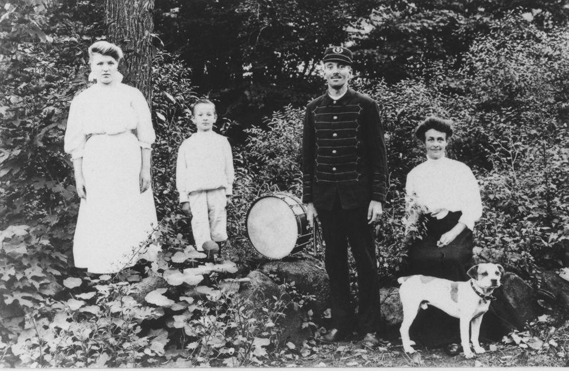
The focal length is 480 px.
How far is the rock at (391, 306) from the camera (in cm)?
415.6
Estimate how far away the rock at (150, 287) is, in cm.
393.9
